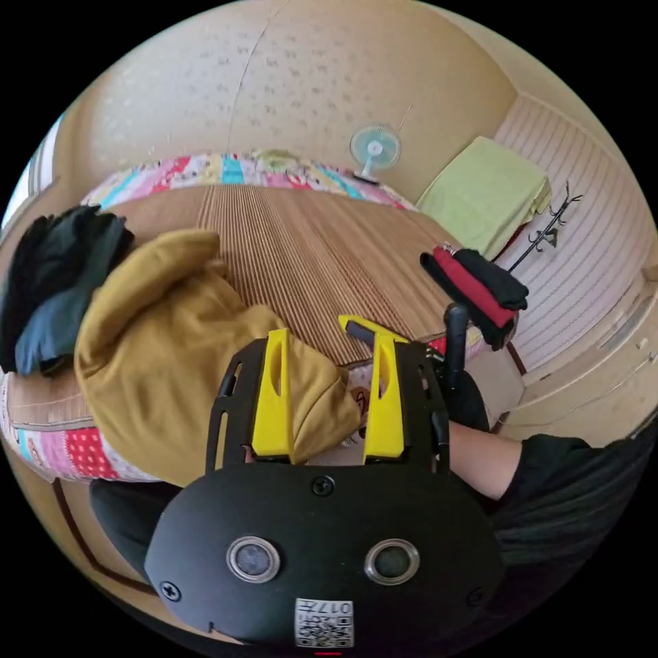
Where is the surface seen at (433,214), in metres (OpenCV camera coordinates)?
(1.265, -1.507, 1.927)

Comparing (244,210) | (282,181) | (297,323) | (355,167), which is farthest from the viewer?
(355,167)

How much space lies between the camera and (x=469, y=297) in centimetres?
61.0

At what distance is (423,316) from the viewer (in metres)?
0.508

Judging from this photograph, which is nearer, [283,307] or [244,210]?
[283,307]

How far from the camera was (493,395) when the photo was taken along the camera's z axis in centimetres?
144.4

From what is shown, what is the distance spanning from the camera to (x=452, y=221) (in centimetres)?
176.6

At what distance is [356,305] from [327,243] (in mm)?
262

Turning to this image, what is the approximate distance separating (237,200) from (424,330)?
0.814 meters

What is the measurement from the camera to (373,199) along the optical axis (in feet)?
3.523

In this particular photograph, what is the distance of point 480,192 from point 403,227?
1.677 meters

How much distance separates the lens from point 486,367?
1.620 meters

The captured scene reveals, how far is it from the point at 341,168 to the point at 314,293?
1.787 meters

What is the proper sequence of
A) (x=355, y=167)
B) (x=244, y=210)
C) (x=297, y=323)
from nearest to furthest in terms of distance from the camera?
(x=297, y=323)
(x=244, y=210)
(x=355, y=167)

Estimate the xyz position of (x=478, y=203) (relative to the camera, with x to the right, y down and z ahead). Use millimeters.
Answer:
(1617, -1455, 1447)

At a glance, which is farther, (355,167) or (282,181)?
(355,167)

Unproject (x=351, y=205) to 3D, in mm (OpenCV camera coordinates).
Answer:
(102, -672, 863)

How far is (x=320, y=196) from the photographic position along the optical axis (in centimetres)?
83.4

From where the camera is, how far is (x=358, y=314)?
1.406ft

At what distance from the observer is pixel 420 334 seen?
0.462m

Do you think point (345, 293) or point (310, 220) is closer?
point (345, 293)

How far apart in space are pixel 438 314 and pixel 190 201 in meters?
0.979

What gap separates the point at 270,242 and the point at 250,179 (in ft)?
2.273
